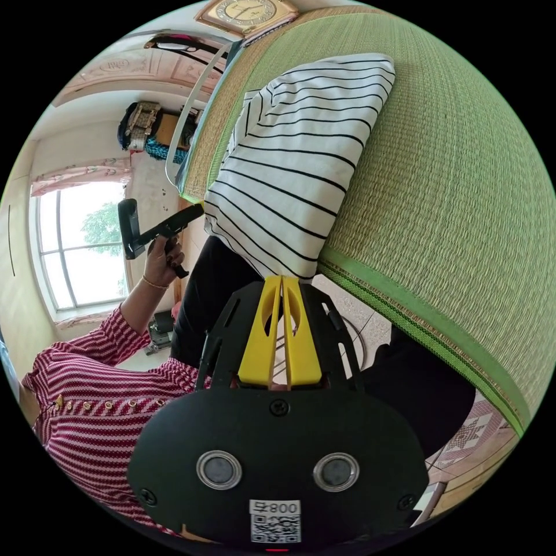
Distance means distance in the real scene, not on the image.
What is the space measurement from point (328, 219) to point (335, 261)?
0.04 m

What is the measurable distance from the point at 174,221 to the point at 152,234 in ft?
0.16

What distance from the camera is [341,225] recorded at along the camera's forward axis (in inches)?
5.14

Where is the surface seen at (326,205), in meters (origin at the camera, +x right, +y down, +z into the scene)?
(0.041, -0.064, 0.118)

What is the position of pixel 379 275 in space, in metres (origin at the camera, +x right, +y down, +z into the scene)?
(0.082, -0.006, 0.112)

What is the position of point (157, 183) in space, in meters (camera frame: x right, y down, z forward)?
(-1.545, -1.308, 1.517)

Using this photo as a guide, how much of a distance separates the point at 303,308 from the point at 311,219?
7.5 cm

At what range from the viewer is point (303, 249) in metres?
0.13

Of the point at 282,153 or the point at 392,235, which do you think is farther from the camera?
the point at 282,153

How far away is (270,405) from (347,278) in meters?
0.12

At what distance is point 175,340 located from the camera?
29.4 centimetres

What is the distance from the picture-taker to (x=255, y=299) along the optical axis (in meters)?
0.10

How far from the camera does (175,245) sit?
0.896 ft

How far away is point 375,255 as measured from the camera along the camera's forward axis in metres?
0.11

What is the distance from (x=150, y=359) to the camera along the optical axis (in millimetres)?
2266

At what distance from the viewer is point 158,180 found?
1.50 meters

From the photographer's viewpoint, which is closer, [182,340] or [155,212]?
[182,340]

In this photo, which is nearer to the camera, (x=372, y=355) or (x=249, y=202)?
(x=249, y=202)

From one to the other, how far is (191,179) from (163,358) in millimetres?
3167

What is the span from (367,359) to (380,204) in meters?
0.69

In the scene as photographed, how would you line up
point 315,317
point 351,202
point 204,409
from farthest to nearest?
point 351,202 > point 315,317 > point 204,409

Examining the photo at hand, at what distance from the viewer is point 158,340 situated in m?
2.23

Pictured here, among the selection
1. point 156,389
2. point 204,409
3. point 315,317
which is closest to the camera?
point 204,409
